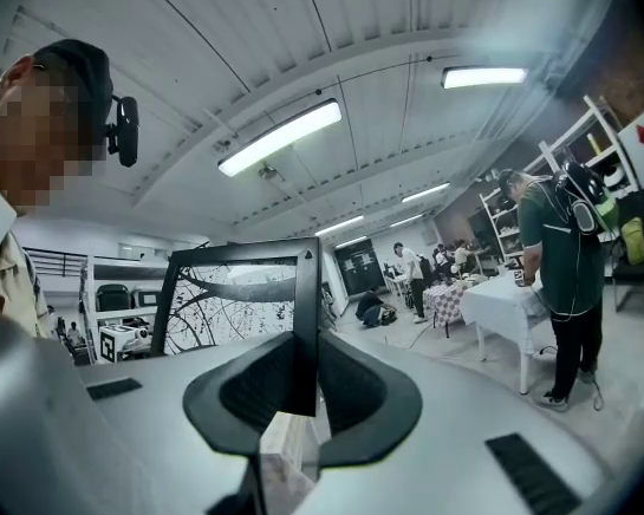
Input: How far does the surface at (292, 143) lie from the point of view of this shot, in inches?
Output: 71.2
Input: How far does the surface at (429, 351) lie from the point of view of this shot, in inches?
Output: 82.8
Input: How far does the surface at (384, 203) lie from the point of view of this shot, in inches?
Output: 174.7
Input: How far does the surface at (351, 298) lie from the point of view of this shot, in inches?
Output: 207.1
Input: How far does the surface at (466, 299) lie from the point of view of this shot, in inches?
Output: 60.5
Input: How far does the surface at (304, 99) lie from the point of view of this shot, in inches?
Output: 50.3
